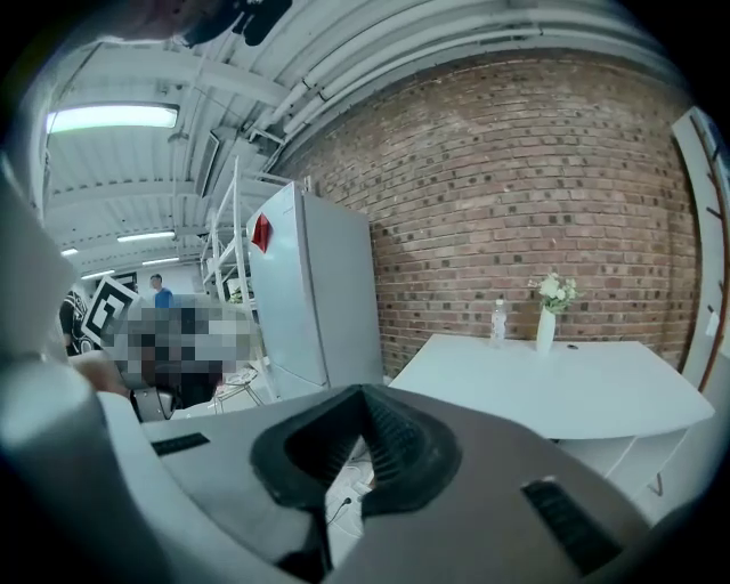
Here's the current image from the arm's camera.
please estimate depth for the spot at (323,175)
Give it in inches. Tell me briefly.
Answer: Measured from the camera, the spot at (323,175) is 48.9 inches away.
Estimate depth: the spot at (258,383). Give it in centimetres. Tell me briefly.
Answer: Along the camera's viewing axis, the spot at (258,383) is 130.8 centimetres out.
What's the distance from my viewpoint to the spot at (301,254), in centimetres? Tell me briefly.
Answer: From the lens, the spot at (301,254) is about 61.6 centimetres away.
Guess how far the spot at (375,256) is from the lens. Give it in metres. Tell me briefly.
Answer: Along the camera's viewing axis, the spot at (375,256) is 1.104 metres out.
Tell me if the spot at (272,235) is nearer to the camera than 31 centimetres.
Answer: no
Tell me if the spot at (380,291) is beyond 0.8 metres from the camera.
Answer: yes
